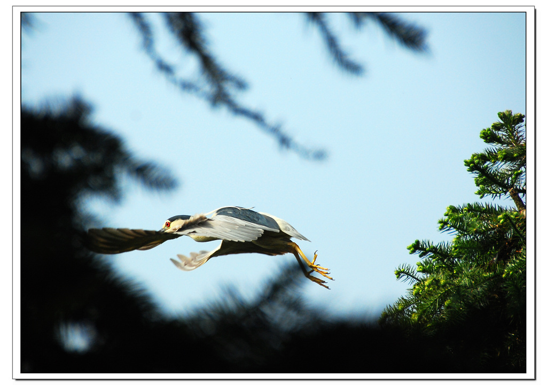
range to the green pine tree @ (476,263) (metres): 2.36
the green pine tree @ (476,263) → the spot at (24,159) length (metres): 1.71
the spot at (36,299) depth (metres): 2.33
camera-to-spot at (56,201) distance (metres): 2.29
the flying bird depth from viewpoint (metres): 2.22
